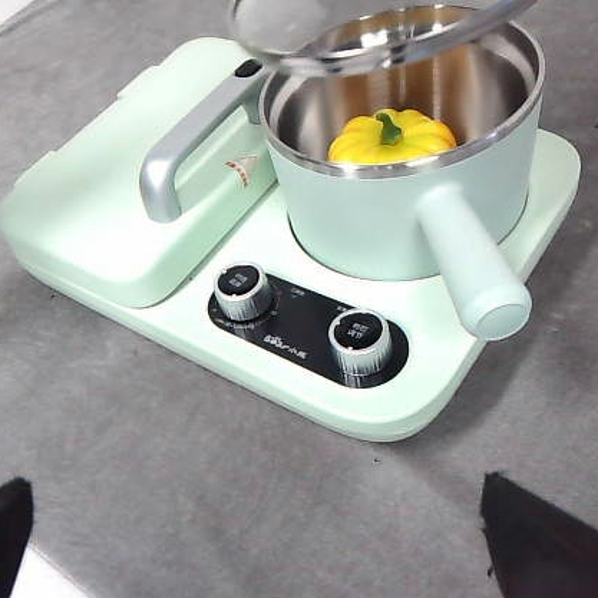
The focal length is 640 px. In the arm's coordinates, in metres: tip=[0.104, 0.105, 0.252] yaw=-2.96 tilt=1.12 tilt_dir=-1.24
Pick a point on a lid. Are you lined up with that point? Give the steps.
Lid: at (373, 29)
Spot straight below the gripper: below the picture
Offset right in the picture: about 0.051 m
Offset up in the picture: about 0.353 m
Picture right, in the arm's axes = (cos(yaw), sin(yaw)) = (cos(-2.96), sin(-2.96)) = (-0.984, -0.181)
Picture up, in the arm's axes = (-sin(yaw), cos(yaw)) = (0.181, -0.984)
Move = offset right * picture right + offset up * picture up = 0.051 * (-0.984, -0.181) + 0.353 * (0.181, -0.984) = (0.014, -0.357) m
Target = tip + move = (0.104, 0.105) + (0.014, -0.357) = (0.118, -0.252) m
Length of the move = sqrt(0.014^2 + (-0.357)^2) = 0.357 m
Lined up (within 0.02 m)? 0.357 >= 0.02, so no
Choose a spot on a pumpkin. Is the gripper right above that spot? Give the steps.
Pumpkin: at (390, 136)
Spot straight below the gripper: below the picture
Offset right in the picture: about 0.048 m
Offset up in the picture: about 0.290 m
Picture right, in the arm's axes = (cos(yaw), sin(yaw)) = (cos(-2.96), sin(-2.96)) = (-0.984, -0.181)
Picture up, in the arm's axes = (-sin(yaw), cos(yaw)) = (0.181, -0.984)
Move = offset right * picture right + offset up * picture up = 0.048 * (-0.984, -0.181) + 0.290 * (0.181, -0.984) = (0.005, -0.294) m
Target = tip + move = (0.104, 0.105) + (0.005, -0.294) = (0.109, -0.189) m
Length of the move = sqrt(0.005^2 + (-0.294)^2) = 0.294 m
Lined up (within 0.02 m)? 0.294 >= 0.02, so no
